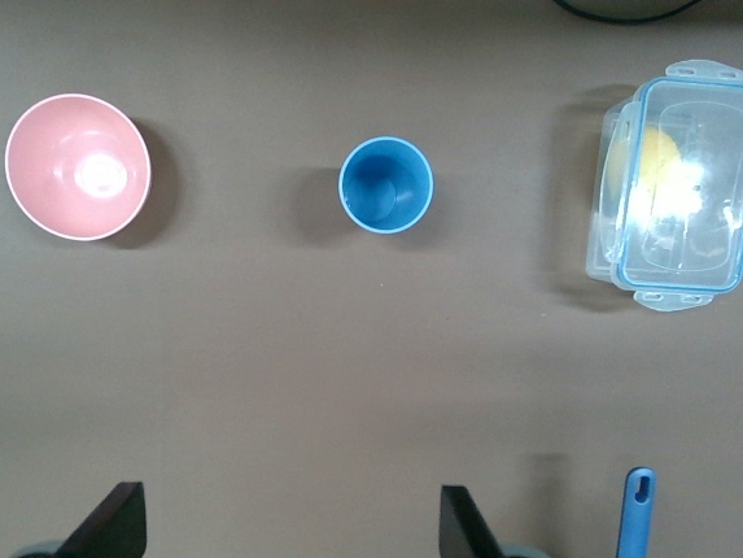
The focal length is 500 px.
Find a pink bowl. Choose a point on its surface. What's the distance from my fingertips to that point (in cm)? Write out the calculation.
Where the fingertips would meet: pixel (298, 496), depth ~ 16.4 cm
Pink bowl: pixel (78, 174), depth ~ 51.0 cm
Ahead = object depth - fingertip depth = 51.0 - 16.4 = 34.6 cm
Right of the fingertips ~ -24.8 cm
Down from the fingertips ~ -20.2 cm
Distance = sqrt(ahead**2 + right**2 + down**2) = sqrt(34.6**2 + (-24.8)**2 + (-20.2)**2) = 47.1 cm
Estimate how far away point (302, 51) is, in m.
0.52
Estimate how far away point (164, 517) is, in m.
0.58
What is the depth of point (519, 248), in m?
0.56
